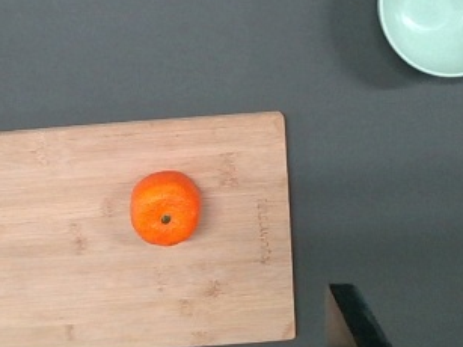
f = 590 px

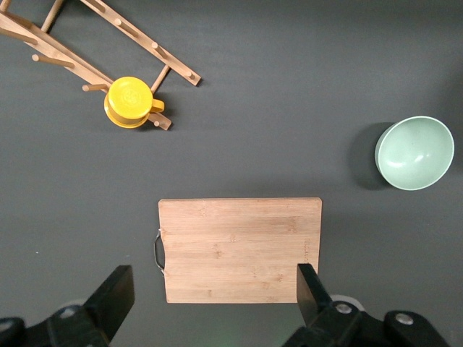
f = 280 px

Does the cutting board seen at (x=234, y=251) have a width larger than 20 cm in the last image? yes
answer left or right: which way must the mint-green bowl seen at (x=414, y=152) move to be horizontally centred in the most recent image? left
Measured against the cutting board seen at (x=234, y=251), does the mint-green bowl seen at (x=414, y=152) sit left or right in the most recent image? right
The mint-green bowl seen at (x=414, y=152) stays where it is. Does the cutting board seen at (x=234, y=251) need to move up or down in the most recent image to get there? up
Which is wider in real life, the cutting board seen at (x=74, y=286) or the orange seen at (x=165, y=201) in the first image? the cutting board
